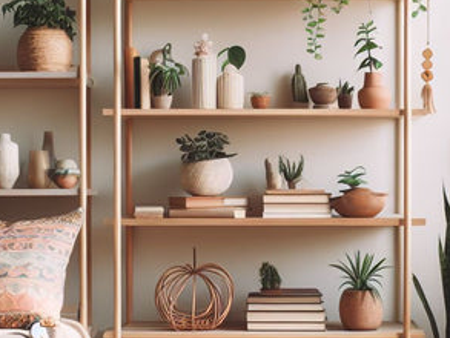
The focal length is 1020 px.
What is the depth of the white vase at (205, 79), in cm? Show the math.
Endpoints: (204, 55), (203, 110)
Physical size ≈ 20.5 cm
Size in the image = √((204 − 203)² + (110 − 55)²) = 55 px
Depth = focal length × physical size ÷ size in the image = 1020 × 20.5 ÷ 55 = 380.2 cm
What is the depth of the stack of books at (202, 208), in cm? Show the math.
Endpoints: (167, 206), (247, 208)
Physical size ≈ 29.5 cm
Size in the image = √((247 − 167)² + (208 − 206)²) = 80 px
Depth = focal length × physical size ÷ size in the image = 1020 × 29.5 ÷ 80 = 376.1 cm
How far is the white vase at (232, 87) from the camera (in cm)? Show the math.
Endpoints: (230, 64), (230, 110)
Physical size ≈ 17.5 cm
Size in the image = 110 − 64 = 46 px
Depth = focal length × physical size ÷ size in the image = 1020 × 17.5 ÷ 46 = 388.0 cm
